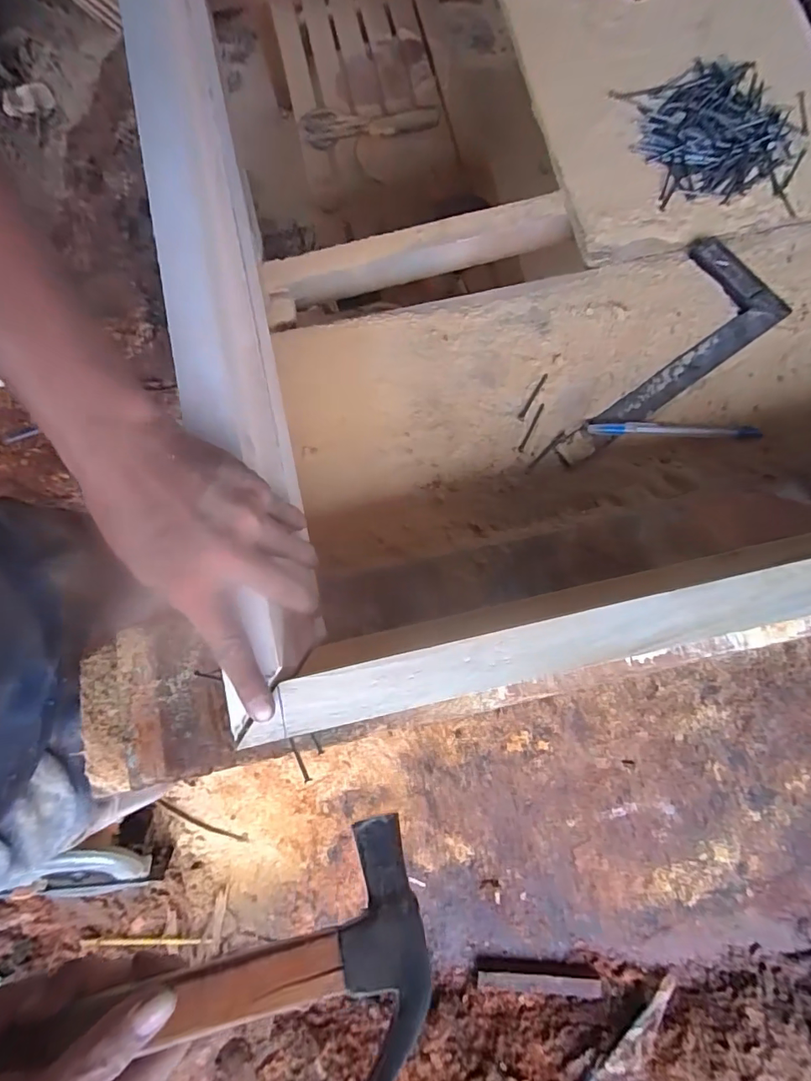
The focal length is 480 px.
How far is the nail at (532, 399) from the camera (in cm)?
43.1
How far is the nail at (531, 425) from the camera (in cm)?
42.7
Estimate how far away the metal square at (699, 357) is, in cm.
43.7
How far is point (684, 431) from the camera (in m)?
0.415
